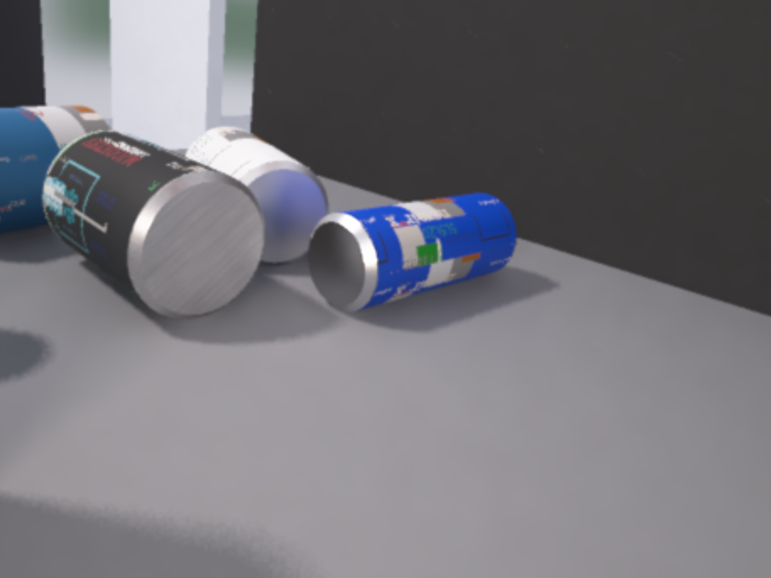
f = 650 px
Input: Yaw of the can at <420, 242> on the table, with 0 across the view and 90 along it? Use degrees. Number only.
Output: 46
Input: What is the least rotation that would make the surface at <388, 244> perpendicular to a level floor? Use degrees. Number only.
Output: 37
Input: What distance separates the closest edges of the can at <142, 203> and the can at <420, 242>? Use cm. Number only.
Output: 2.8
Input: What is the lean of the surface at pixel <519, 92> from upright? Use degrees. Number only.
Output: 0
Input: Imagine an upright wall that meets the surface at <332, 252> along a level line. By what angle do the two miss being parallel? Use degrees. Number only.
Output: 0
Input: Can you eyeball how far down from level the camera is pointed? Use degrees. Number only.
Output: 21
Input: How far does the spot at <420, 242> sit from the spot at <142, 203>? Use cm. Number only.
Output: 14.3
